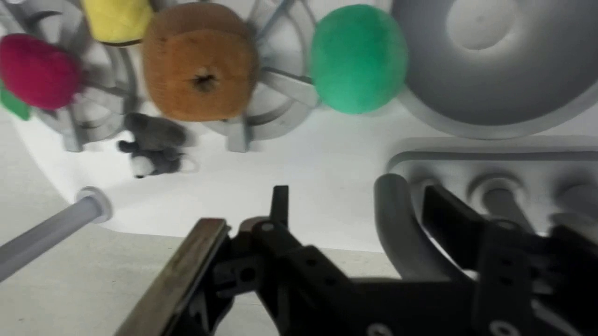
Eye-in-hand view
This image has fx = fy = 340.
the spot at (14, 150)/the spot at (542, 304) closer to camera = the spot at (542, 304)
less depth (the spot at (481, 36) vs the spot at (363, 80)) = the spot at (363, 80)
further back: the spot at (452, 256) or the spot at (210, 173) = the spot at (210, 173)
3D distance between the spot at (452, 256) and the spot at (481, 36) = 0.224 metres
est. distance the spot at (363, 80) to the spot at (14, 150) = 1.254 metres
straight-line distance the spot at (542, 304) to the spot at (480, 236) = 0.030 metres
